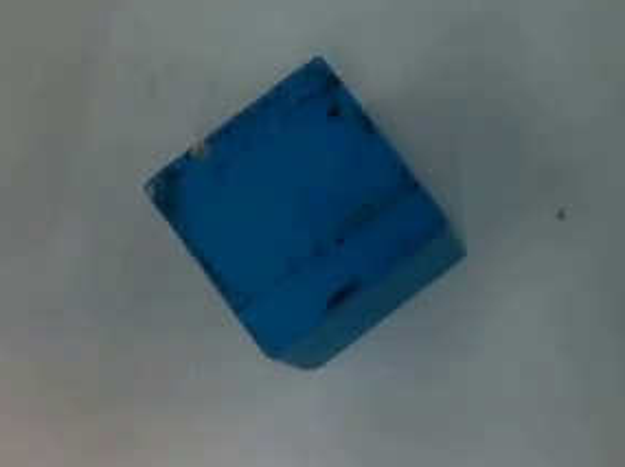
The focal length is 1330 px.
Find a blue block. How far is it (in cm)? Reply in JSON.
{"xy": [297, 207], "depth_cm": 29.0}
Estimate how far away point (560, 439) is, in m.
0.325
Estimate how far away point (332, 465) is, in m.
0.328
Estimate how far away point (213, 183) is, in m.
0.292
